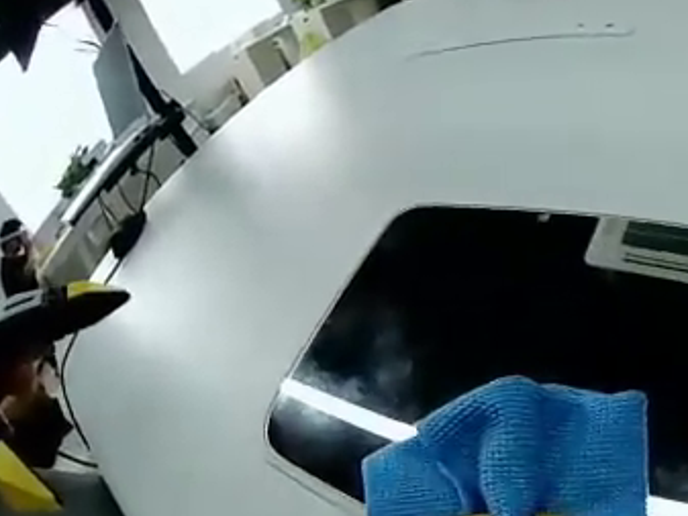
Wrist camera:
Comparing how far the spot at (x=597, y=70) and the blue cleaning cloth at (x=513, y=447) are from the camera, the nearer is the blue cleaning cloth at (x=513, y=447).
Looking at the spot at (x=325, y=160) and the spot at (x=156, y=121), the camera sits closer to the spot at (x=325, y=160).
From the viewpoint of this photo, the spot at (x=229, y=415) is 0.229m away.
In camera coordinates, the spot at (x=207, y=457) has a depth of 0.217m.
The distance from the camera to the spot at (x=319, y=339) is 0.223m.
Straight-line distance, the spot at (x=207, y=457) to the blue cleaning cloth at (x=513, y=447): 0.183m.
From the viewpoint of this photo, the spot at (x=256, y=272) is 0.318m away.
